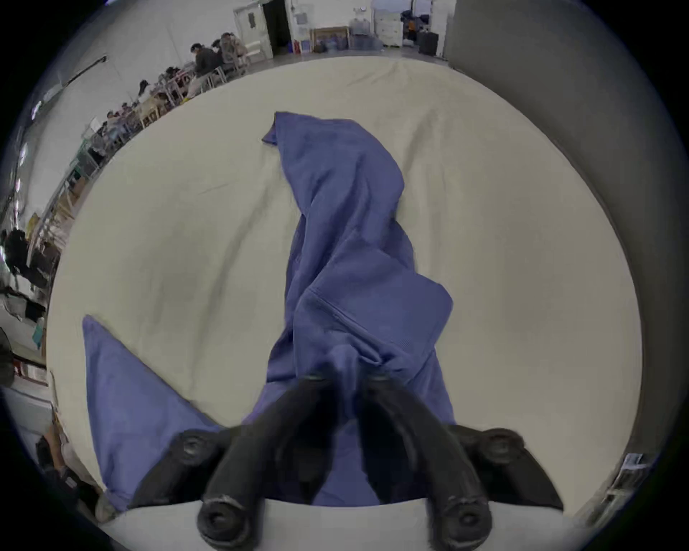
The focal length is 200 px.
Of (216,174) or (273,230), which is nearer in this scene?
(273,230)

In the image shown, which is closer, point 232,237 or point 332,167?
point 332,167

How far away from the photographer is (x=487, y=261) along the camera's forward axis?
0.15 m

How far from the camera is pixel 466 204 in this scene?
0.574ft

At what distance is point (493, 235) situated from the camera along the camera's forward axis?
161 mm

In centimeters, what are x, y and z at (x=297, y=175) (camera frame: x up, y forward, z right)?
(10.0, 18.5, -4.7)

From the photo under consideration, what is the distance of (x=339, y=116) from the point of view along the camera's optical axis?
253 millimetres

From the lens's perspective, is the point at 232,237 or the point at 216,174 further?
the point at 216,174

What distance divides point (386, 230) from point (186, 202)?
25.7 centimetres

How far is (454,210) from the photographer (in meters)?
0.17

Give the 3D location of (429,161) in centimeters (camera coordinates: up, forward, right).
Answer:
(13.2, 20.1, 9.9)

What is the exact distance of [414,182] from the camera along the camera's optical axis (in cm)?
18.4

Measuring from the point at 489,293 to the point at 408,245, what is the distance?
81 millimetres

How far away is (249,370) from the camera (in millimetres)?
131

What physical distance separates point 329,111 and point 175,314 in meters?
0.36

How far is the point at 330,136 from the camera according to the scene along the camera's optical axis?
5.82 inches

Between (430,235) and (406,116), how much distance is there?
0.24 metres

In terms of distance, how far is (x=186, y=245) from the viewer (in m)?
0.18

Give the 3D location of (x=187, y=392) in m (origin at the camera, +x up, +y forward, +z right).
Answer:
(-0.104, 0.125, -0.139)

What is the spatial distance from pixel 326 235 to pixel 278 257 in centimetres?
4.7

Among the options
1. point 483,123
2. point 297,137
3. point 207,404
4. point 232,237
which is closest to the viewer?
point 207,404

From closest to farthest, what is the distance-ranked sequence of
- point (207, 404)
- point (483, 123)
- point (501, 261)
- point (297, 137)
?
point (207, 404) → point (501, 261) → point (297, 137) → point (483, 123)

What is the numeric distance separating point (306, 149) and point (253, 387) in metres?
0.24
